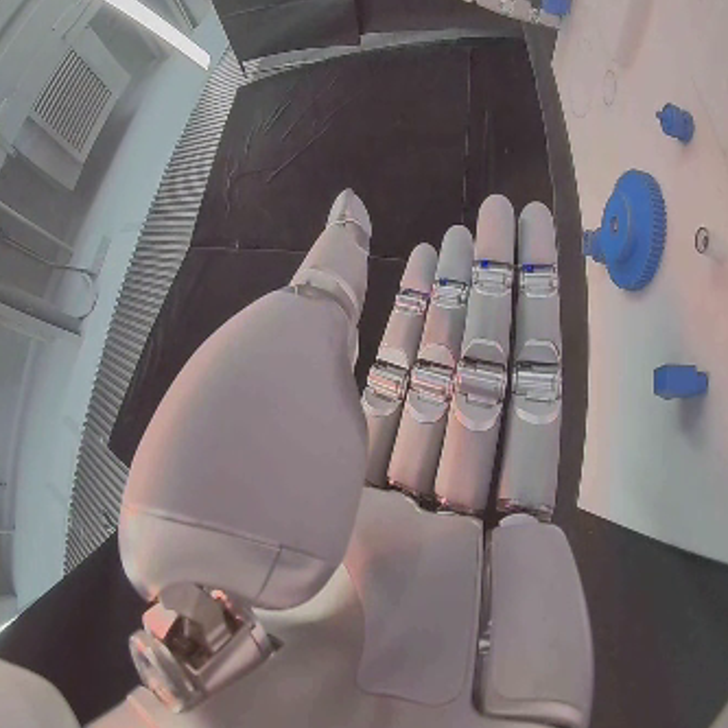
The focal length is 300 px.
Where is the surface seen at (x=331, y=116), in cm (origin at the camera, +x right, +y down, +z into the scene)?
(-10.3, -71.0, 89.9)

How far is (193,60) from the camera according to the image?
117.9 cm

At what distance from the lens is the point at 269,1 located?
30.79 inches

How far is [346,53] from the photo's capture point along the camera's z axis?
94.4cm

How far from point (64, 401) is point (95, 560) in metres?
1.253

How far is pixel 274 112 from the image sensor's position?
98.4 cm

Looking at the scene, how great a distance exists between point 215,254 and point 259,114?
54.4 cm

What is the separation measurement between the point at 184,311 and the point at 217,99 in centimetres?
104.3

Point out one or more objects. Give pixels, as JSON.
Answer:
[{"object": "gear", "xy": [628, 230]}]

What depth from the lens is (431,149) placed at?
779 mm

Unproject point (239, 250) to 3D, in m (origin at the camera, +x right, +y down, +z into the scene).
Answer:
(-0.434, -0.315, 0.930)

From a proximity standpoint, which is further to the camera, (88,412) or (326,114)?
(88,412)

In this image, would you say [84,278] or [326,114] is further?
[84,278]

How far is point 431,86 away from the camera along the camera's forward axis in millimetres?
814

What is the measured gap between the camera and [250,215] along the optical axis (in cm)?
94.0

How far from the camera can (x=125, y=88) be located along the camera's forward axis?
1274 mm

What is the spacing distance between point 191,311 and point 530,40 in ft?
3.746

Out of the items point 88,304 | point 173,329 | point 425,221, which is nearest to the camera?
point 425,221
